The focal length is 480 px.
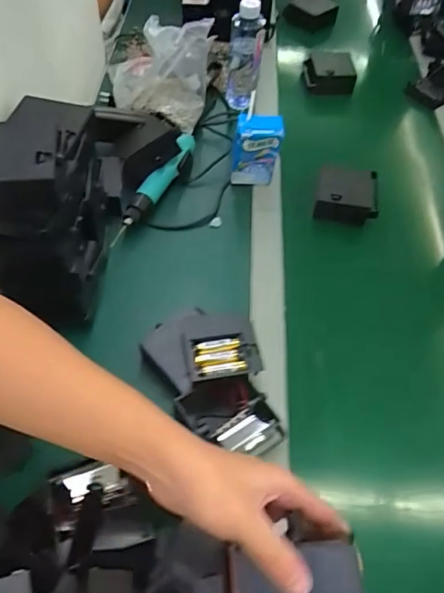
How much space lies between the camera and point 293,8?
42.34 inches

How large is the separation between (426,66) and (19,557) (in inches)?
43.25

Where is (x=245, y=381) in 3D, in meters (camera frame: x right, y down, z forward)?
(0.026, 0.095, 0.543)

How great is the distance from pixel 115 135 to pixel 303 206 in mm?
461

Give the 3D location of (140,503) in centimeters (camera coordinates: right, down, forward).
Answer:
(-8.0, 20.1, 47.8)

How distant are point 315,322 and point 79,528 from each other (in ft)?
2.869

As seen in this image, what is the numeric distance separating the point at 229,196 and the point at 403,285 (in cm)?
55.0

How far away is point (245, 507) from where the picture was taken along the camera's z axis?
12.40 inches

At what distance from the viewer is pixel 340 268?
1136 millimetres

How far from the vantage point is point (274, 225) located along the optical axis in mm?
726

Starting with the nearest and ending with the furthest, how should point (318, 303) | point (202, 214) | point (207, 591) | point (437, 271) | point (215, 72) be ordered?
point (207, 591) → point (202, 214) → point (215, 72) → point (437, 271) → point (318, 303)

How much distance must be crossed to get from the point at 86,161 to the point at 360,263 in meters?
0.758

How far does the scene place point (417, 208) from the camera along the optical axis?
3.205 ft

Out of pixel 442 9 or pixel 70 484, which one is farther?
pixel 442 9

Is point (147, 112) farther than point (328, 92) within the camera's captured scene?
No

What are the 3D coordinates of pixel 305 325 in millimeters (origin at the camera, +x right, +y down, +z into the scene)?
(217, 75, 1255)

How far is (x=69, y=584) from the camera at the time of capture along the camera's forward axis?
415 mm

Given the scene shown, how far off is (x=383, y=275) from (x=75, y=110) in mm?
797

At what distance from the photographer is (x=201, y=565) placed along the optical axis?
0.449 meters

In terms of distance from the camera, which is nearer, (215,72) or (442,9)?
(215,72)

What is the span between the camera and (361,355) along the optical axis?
4.092ft

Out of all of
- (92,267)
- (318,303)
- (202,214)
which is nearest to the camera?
(92,267)

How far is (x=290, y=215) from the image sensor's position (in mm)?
1069
